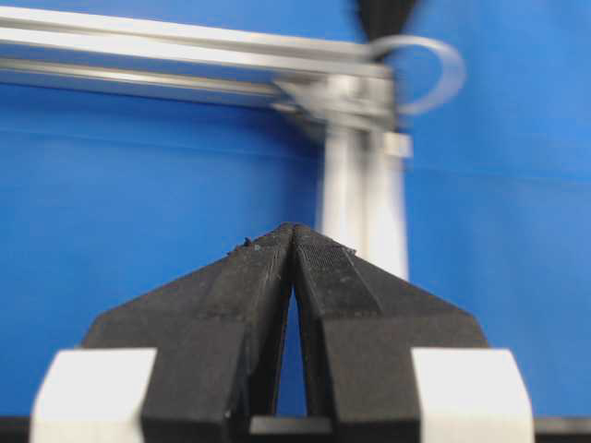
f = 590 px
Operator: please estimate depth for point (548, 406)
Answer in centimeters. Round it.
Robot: 24 cm
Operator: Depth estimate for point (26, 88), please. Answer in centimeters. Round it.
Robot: 32 cm
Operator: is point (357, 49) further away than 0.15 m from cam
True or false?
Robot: true
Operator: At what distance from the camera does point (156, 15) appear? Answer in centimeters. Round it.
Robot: 37 cm
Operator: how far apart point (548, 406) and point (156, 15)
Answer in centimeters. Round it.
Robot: 31 cm
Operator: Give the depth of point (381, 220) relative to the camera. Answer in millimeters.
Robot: 257 mm
